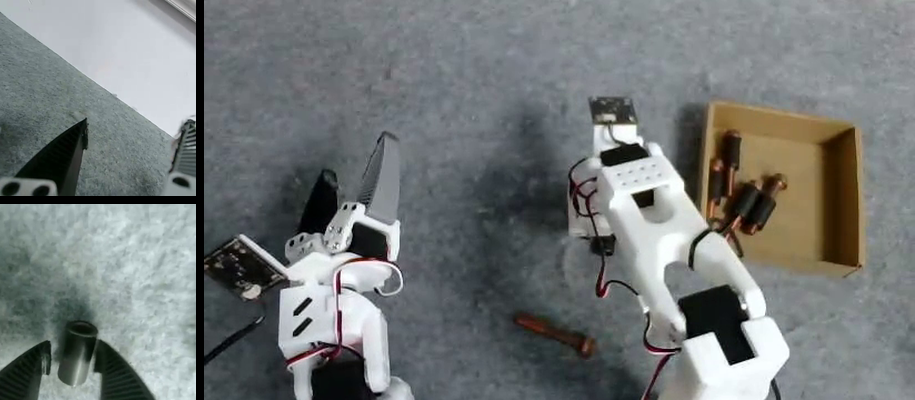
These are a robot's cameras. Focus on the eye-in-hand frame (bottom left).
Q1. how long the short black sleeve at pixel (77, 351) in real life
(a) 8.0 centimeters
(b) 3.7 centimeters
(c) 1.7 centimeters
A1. b

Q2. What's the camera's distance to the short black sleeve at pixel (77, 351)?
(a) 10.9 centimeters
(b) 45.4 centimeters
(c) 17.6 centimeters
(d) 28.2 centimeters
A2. a

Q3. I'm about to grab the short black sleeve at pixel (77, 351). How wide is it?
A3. 1.6 centimeters

